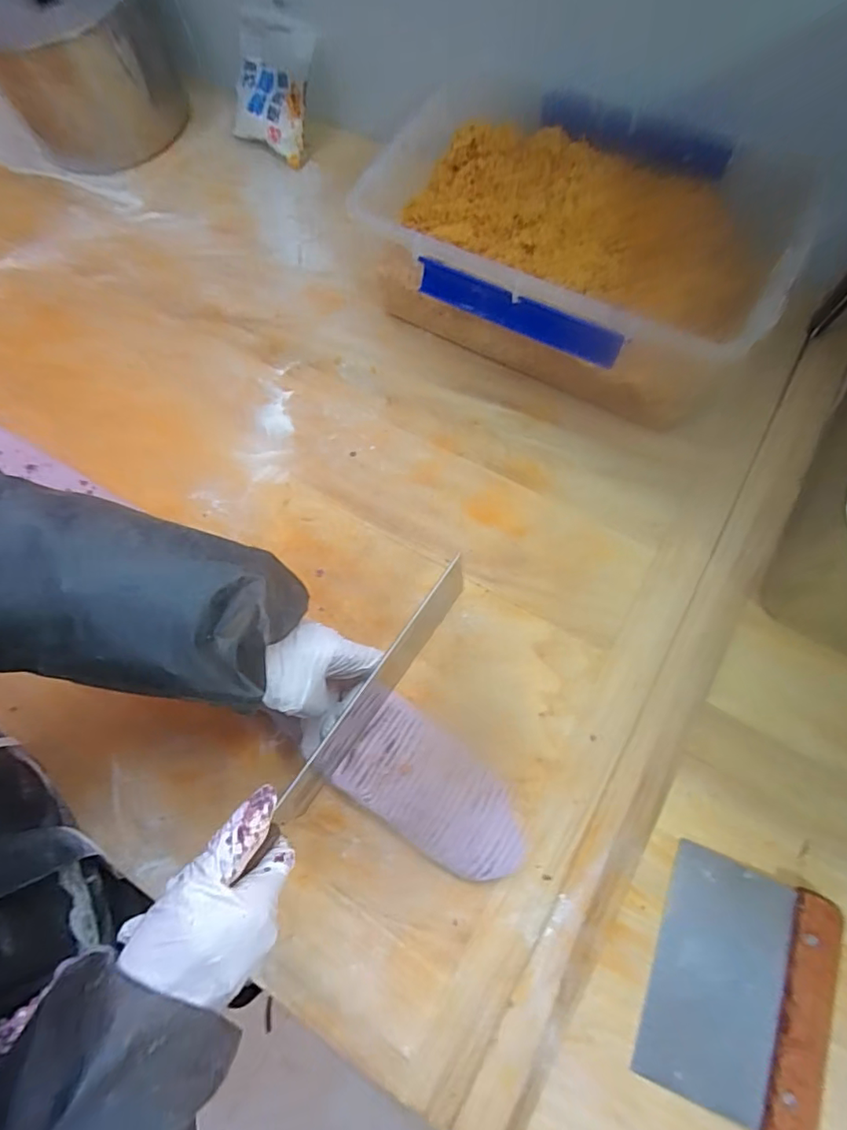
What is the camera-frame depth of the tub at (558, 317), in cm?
49.6
